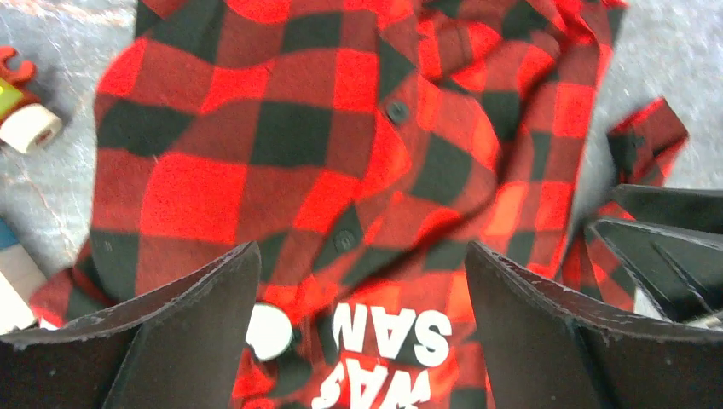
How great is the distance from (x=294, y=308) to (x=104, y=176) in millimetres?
125

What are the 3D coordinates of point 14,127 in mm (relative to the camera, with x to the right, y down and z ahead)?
(-189, -42, 196)

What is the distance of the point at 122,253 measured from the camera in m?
0.189

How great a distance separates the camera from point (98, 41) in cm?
22.3

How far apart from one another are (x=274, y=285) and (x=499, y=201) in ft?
0.509

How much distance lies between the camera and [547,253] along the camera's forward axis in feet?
1.007

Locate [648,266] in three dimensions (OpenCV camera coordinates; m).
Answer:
(0.186, 0.040, 0.241)

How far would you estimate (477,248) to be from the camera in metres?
0.135

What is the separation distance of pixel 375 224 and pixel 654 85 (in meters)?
0.362

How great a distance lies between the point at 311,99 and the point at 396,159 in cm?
5.6

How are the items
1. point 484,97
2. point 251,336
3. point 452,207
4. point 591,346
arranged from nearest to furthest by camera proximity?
1. point 591,346
2. point 251,336
3. point 452,207
4. point 484,97

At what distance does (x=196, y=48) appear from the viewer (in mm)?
204

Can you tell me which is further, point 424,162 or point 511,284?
point 424,162

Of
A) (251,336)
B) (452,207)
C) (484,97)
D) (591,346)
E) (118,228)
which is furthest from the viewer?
(484,97)

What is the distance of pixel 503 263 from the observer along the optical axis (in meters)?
0.115

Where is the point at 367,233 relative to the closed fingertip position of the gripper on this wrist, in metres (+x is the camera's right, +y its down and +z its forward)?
(0.002, -0.002, 0.069)

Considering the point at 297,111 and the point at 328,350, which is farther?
the point at 328,350

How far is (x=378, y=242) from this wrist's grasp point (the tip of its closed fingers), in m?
0.081

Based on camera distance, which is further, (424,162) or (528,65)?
(528,65)

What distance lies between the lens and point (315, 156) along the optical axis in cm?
19.3

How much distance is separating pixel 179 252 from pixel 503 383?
6.27 inches

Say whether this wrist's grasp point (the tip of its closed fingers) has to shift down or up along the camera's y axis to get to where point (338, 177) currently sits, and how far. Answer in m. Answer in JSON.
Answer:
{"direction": "up", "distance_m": 0.033}

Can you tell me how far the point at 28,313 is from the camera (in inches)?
8.16

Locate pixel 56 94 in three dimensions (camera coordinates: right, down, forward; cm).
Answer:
(-18.7, -6.7, 22.0)

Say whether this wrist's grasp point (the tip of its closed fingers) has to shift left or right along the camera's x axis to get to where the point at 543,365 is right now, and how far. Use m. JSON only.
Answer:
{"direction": "right", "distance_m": 0.042}

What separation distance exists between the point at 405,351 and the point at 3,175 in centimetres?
27.8

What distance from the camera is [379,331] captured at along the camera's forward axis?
27.0 centimetres
